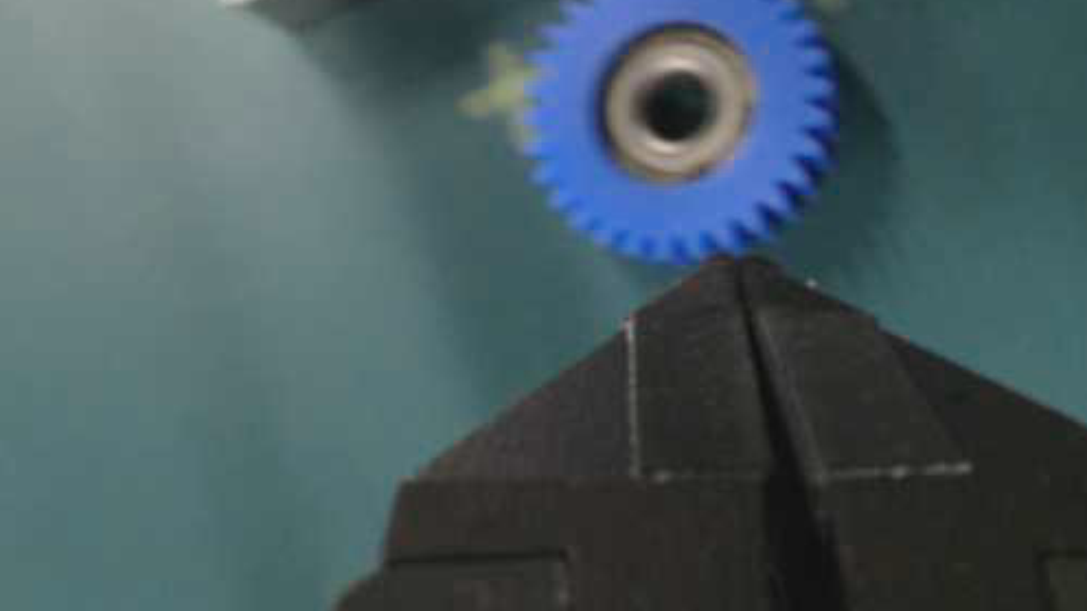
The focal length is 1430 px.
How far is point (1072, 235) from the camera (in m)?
0.276
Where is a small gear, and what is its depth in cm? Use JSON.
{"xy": [680, 119], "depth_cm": 29.0}
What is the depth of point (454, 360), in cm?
30.0
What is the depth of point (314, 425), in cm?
30.5
